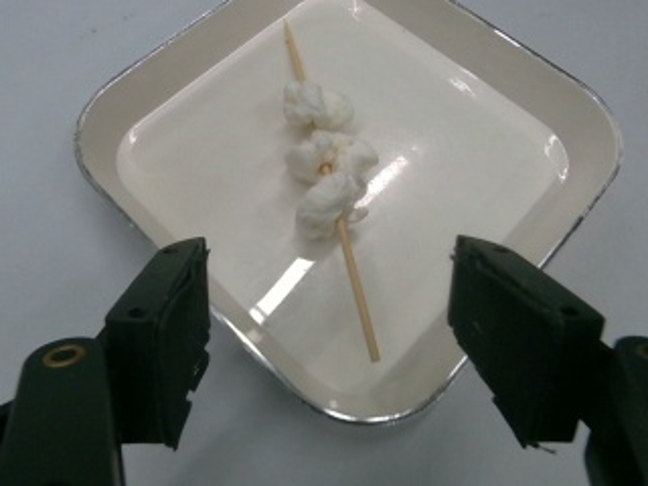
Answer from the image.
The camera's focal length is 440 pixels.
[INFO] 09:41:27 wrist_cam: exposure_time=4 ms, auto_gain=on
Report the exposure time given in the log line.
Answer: 4 ms
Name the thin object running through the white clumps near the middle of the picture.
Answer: It is a thin wooden stick with a pointed end.
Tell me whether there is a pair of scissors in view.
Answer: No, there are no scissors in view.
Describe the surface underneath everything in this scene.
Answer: A plain, pale grey surface.
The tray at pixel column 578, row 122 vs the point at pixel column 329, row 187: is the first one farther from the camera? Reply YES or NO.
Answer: YES
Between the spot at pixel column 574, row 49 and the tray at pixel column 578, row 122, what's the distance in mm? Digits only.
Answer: 52
